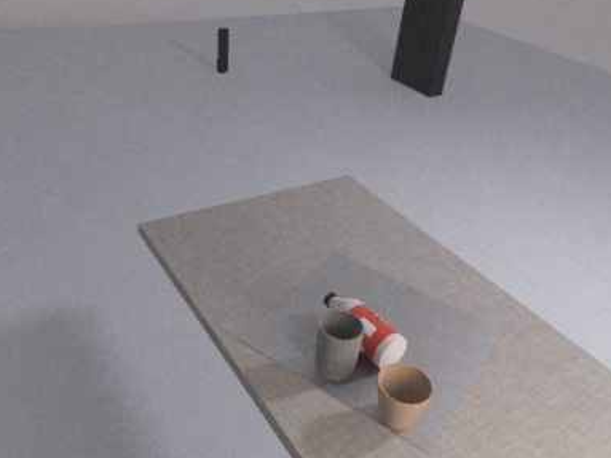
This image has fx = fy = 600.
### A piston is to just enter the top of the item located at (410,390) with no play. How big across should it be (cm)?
~8 cm

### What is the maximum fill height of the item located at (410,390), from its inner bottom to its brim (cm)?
~7 cm

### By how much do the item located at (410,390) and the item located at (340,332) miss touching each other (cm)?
~6 cm

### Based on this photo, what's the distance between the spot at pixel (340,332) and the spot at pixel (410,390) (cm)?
~16 cm

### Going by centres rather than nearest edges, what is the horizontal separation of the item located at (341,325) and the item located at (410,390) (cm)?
~14 cm

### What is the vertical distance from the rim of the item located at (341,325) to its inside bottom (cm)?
~9 cm

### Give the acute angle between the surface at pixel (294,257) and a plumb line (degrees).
~90°

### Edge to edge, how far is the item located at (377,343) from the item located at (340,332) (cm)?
~1 cm

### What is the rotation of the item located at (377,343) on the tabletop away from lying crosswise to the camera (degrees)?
~52°

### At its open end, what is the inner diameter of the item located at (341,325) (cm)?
~7 cm

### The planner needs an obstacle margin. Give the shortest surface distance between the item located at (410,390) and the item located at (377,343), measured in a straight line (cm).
~5 cm

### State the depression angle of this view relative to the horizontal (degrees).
~33°

